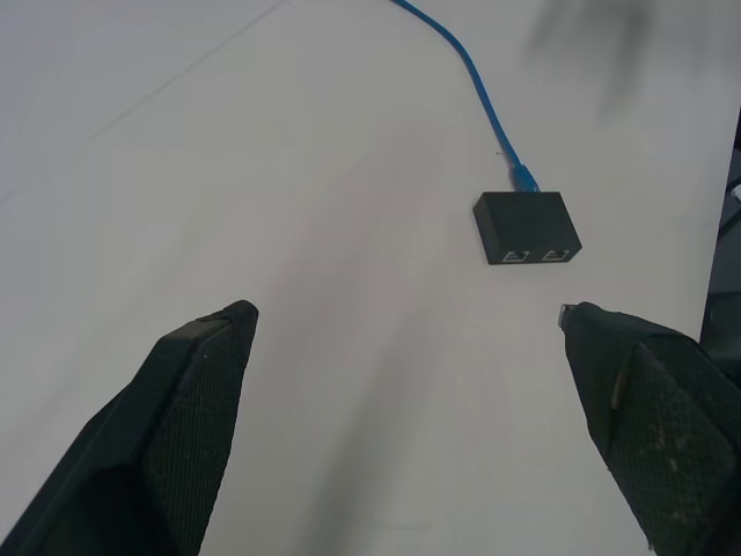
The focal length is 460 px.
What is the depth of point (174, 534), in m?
0.062
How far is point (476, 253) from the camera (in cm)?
26.6
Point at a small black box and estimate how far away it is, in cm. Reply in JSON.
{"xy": [526, 228], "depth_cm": 26.1}
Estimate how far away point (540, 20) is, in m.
0.409
